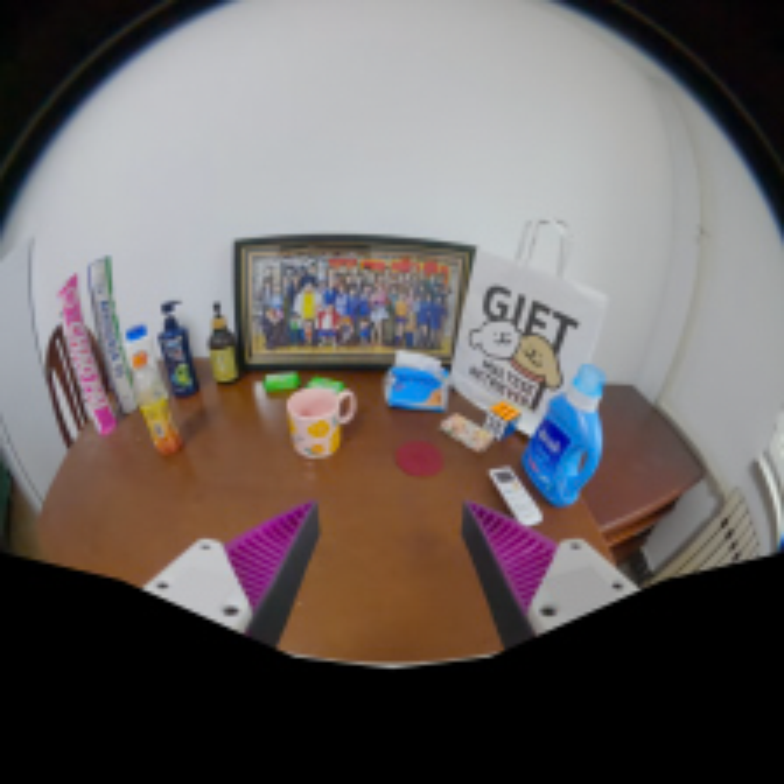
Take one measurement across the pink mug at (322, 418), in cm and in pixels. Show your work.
True size ≈ 12.4 cm
Endpoints: (322, 390), (322, 456)
Size in pixels = 456 − 390 = 66 px
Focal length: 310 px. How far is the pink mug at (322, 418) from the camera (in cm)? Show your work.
Distance = focal length × true size / size in pixels = 310 × 12.4 / 66 = 58.2 cm
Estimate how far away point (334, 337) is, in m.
0.768
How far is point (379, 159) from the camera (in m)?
0.606
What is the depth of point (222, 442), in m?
0.534
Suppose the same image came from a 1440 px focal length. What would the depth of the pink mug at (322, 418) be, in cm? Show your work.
Distance = focal length × true size / size in pixels = 1440 × 12.4 / 66 = 270.5 cm
